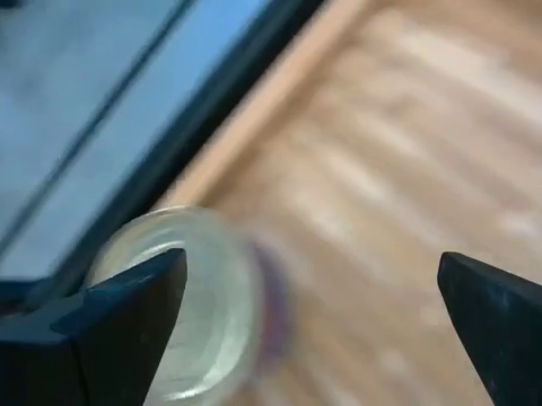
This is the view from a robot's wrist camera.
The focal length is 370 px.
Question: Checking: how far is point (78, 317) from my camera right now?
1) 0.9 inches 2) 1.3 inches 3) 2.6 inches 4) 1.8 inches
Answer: 3

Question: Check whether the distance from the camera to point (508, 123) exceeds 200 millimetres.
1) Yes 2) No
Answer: 2

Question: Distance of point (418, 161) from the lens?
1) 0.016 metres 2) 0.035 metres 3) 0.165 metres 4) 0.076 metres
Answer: 3

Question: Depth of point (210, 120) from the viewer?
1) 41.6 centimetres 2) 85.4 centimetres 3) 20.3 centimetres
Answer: 3

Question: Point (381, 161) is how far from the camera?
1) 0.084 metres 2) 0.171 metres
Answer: 2

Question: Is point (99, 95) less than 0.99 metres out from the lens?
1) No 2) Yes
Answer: 1

